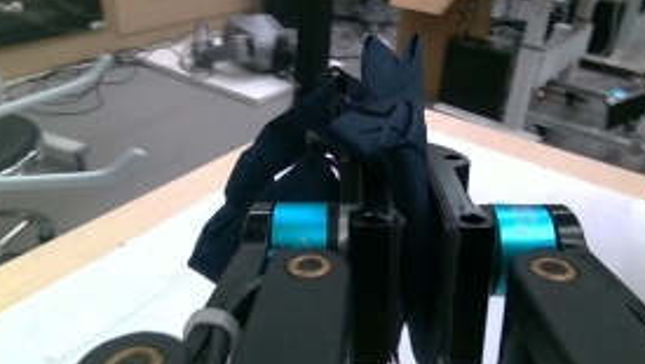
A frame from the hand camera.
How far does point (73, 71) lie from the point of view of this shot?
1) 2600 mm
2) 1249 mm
1
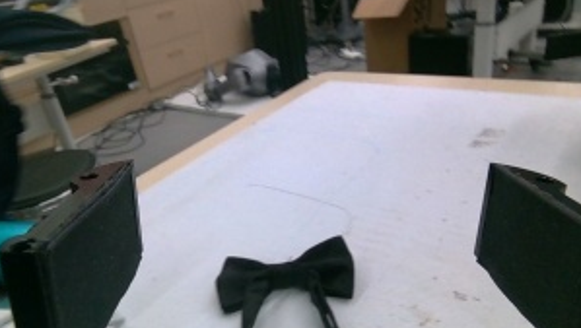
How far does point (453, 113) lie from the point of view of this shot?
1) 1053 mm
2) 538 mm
2
